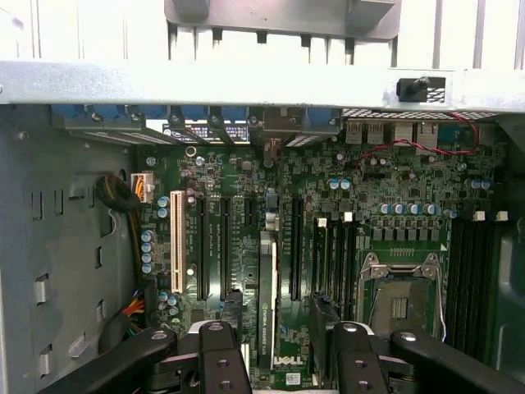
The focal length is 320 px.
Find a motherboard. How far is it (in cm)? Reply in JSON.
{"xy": [343, 221], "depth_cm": 27.2}
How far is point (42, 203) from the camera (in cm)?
16.2
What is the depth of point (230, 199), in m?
0.28
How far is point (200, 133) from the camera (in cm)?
20.0
